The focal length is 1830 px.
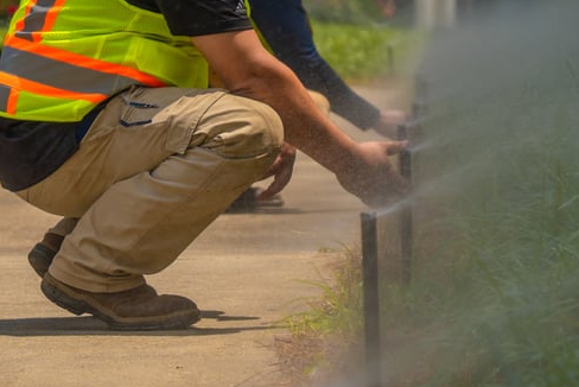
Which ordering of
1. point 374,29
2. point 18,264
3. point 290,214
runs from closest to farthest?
point 18,264
point 290,214
point 374,29

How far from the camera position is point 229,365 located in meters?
4.82

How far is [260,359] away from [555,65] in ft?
16.0

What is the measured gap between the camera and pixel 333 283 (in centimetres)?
606

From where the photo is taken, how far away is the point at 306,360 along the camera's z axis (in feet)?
15.7

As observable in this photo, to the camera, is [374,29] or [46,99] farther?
[374,29]

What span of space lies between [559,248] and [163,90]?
133 cm

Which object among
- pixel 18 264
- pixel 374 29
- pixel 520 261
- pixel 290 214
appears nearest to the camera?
pixel 520 261

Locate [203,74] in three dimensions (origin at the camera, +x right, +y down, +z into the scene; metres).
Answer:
(-0.26, -0.36, 5.47)

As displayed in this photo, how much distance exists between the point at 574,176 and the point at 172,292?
142 cm

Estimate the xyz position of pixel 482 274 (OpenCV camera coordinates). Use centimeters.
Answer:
(50, 21, 476)

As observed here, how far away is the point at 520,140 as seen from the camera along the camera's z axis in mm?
6766

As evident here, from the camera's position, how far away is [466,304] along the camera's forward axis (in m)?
4.53

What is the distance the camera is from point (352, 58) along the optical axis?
1892cm

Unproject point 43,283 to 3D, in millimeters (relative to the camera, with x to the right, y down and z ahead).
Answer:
(-720, 262, 5411)

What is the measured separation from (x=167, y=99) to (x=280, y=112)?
32cm

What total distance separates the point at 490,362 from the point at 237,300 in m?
2.11

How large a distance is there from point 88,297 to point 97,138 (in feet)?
1.52

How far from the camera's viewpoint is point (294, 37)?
23.7 ft

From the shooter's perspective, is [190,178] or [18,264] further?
[18,264]

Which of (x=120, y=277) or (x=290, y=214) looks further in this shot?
(x=290, y=214)

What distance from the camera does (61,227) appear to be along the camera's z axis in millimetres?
5615

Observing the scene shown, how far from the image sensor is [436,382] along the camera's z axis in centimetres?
391
